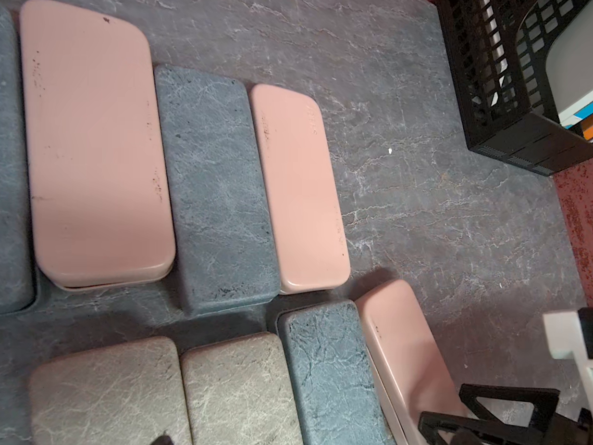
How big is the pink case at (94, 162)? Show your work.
Real size ≈ 16.6 cm
Edge pixels: (76, 7), (109, 286)
Size in pixels = √((109 - 76)² + (286 - 7)²) = 281 px
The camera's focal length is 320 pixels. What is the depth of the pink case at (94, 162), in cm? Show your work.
Depth = focal length · real size / size in pixels = 320 · 16.6 / 281 = 18.9 cm
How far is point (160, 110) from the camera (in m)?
0.214
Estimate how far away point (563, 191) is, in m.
0.675
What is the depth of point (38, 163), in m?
0.172
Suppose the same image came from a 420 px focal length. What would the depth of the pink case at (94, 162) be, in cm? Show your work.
Depth = focal length · real size / size in pixels = 420 · 16.6 / 281 = 24.8 cm
